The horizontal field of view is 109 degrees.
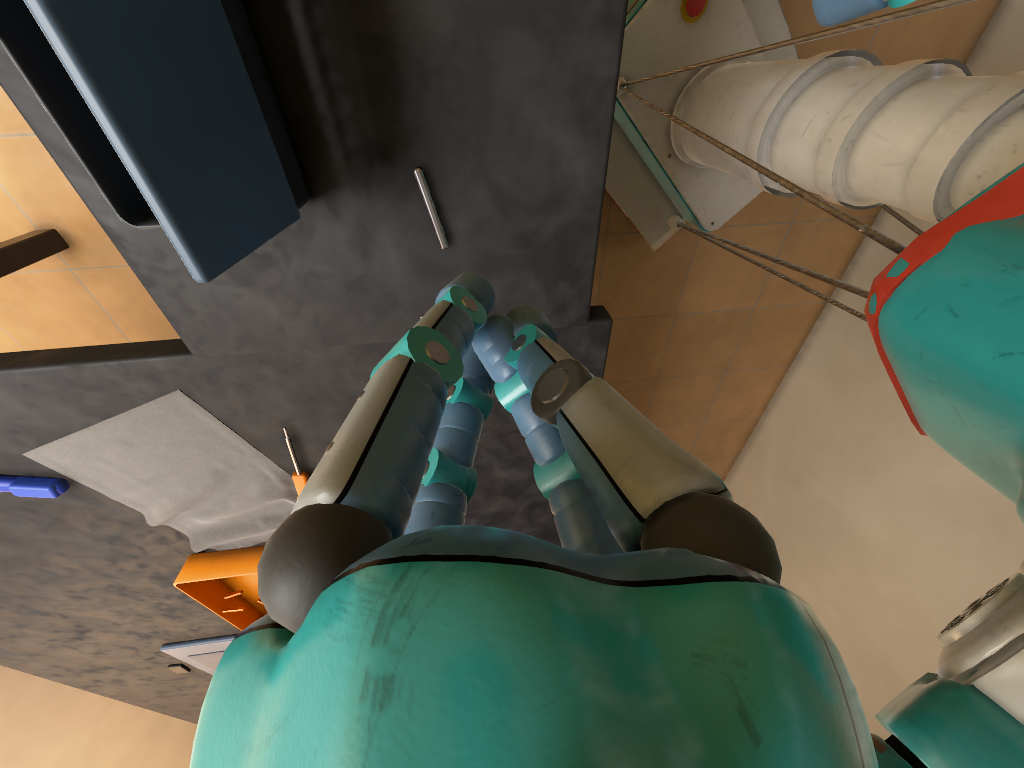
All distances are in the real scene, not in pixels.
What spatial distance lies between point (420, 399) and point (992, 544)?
5.360 ft

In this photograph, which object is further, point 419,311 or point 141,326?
point 141,326

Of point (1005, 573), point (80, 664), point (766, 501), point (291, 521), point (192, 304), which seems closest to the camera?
point (291, 521)

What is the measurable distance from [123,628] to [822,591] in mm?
2248

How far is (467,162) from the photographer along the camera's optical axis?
0.31m

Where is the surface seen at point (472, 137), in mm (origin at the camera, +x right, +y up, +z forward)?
(-32, 202, 300)

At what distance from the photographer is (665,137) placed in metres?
0.76

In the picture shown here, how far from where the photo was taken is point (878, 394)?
48.01 inches

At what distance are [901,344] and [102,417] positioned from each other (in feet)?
2.56

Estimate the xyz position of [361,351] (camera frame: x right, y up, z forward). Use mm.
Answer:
(-171, 37, 416)

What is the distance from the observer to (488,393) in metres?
0.13

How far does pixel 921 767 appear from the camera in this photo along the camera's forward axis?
172mm

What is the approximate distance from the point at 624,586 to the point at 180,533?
2.654 feet

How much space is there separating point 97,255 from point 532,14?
1345 mm

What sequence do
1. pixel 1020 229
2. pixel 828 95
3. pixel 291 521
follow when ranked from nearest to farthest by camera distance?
1. pixel 291 521
2. pixel 1020 229
3. pixel 828 95

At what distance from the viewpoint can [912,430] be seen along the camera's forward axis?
113.1 cm

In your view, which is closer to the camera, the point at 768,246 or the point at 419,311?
the point at 419,311

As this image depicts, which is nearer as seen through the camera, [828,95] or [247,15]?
[247,15]

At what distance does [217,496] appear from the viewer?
0.54 meters

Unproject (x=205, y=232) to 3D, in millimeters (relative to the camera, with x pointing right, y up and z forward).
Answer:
(-155, 77, 185)

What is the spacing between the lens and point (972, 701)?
0.553 feet

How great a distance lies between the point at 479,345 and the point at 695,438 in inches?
76.30

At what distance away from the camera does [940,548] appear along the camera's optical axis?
108.8 centimetres
